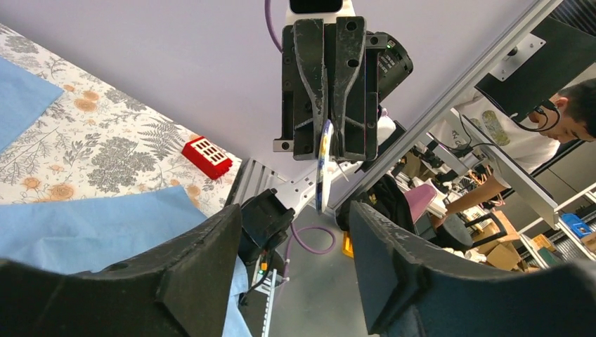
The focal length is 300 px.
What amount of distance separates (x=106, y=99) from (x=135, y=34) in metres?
0.160

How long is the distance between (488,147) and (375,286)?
823 millimetres

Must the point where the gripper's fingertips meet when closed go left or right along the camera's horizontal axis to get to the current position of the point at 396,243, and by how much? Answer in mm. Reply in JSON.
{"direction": "right", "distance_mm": 31}

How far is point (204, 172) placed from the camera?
26.81 inches

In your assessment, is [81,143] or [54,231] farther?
[81,143]

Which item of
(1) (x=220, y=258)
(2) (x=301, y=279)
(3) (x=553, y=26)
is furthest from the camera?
(3) (x=553, y=26)

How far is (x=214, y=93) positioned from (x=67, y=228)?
43.4 cm

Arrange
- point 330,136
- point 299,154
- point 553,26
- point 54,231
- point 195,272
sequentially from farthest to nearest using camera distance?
point 553,26
point 54,231
point 299,154
point 330,136
point 195,272

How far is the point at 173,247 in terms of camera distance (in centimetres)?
8.8

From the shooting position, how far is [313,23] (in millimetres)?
211

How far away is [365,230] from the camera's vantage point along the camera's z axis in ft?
0.363

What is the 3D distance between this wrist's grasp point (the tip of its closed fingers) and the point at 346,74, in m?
0.094

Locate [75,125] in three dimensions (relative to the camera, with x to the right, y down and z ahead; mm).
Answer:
(-426, -88, 568)

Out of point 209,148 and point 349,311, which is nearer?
point 349,311

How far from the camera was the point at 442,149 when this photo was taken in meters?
0.830

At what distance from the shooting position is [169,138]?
69.6cm

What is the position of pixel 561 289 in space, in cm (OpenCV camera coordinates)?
(2.9, 1.3, 3.3)

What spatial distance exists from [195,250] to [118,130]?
0.647m

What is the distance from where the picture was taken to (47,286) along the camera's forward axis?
3.8 centimetres

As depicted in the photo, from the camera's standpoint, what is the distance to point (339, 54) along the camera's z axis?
0.657ft

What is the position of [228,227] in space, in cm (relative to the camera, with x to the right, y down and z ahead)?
(-2.8, 2.2, 11.8)

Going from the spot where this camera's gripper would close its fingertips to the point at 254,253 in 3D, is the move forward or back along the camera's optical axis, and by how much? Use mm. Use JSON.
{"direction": "forward", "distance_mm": 383}

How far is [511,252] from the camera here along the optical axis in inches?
117.13

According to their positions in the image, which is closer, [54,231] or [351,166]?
[54,231]

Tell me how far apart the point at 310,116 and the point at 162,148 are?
53.8cm

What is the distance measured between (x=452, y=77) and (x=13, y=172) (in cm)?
83.9

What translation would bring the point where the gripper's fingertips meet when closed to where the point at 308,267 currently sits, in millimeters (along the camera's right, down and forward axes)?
(23, 189, 509)
